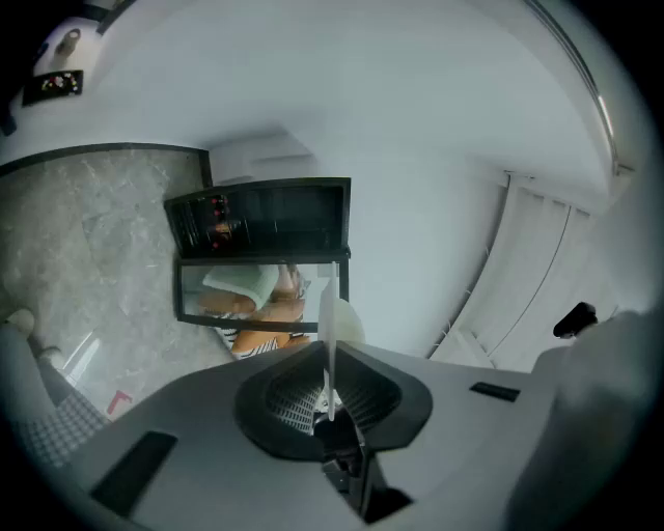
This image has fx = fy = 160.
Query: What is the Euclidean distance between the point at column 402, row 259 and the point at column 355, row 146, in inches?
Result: Straight line: 38.8 inches.
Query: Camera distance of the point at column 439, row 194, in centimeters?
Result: I'd estimate 104.9 centimeters.
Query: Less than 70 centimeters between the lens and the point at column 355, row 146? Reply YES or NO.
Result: NO
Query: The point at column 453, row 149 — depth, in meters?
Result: Somewhere near 0.857 meters.
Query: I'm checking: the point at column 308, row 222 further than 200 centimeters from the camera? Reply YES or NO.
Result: NO
